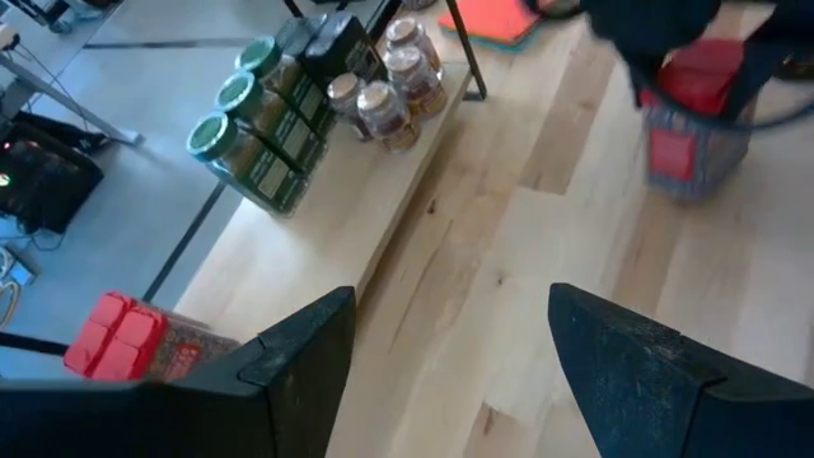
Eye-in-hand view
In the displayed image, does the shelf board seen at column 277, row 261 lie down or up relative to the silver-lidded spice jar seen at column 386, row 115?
Down.

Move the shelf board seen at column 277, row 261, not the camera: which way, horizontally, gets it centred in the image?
Right.

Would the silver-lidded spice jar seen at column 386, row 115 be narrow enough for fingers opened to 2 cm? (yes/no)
No.

